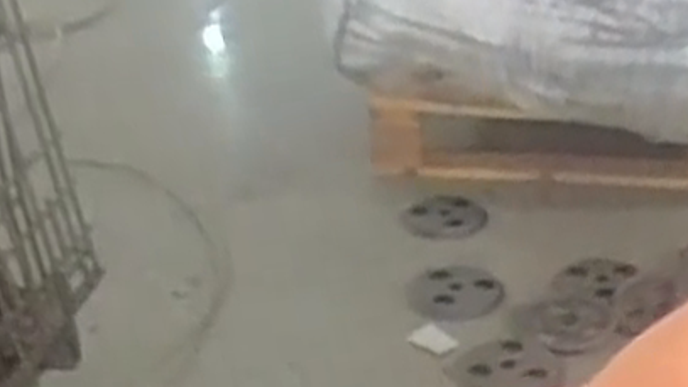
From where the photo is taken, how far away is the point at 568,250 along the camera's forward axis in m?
1.481

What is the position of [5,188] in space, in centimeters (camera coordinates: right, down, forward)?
(-29.6, -0.3, 104.6)

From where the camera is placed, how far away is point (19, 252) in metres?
1.045

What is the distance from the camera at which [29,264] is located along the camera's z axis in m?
1.060

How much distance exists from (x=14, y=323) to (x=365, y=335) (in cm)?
49.2

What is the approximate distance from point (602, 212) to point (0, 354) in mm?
885

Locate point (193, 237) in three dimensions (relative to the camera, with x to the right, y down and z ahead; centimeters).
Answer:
(-20.6, 6.2, 160.9)

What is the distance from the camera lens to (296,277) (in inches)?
59.82

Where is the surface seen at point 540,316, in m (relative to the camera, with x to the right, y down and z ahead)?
(0.241, 0.151, 1.385)

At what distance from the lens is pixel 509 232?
1.576 meters

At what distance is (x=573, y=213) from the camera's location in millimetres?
1580

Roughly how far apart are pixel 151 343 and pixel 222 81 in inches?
44.50

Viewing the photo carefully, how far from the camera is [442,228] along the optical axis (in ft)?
5.344

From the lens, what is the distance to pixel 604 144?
1723mm

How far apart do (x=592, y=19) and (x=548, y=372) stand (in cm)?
43.2

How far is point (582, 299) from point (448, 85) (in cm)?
40.4

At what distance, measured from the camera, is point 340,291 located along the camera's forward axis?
1462 mm

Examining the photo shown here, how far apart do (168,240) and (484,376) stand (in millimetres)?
515
